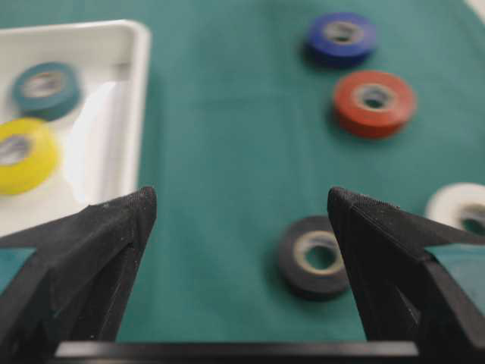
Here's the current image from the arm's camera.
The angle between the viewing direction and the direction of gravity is 35 deg.
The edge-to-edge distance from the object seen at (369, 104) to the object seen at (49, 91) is 0.259 metres.
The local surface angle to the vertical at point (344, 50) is 87 deg.
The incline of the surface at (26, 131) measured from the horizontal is 8 deg.
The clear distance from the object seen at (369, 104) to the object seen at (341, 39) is 0.027 metres.
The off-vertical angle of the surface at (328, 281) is 87 deg.
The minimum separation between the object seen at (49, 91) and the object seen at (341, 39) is 0.247 metres.
